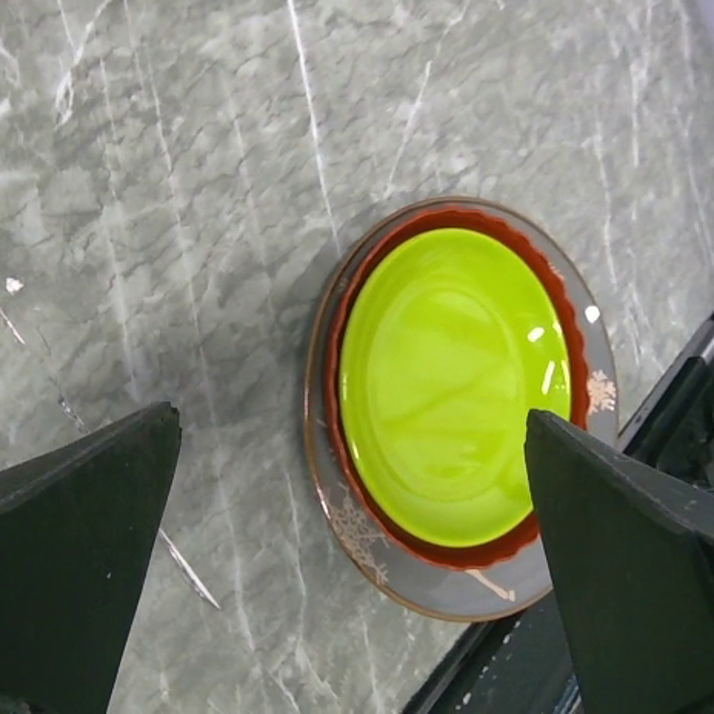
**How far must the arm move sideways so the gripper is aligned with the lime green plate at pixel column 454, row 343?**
Estimate: 4 cm to the right.

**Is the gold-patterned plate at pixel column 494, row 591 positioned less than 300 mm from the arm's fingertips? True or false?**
true

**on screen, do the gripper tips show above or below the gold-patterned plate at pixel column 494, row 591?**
In the photo, the gripper tips are above the gold-patterned plate at pixel column 494, row 591.

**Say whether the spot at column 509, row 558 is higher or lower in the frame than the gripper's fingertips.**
In the frame, the spot at column 509, row 558 appears lower than the gripper's fingertips.

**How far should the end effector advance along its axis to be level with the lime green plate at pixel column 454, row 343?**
11 cm more.

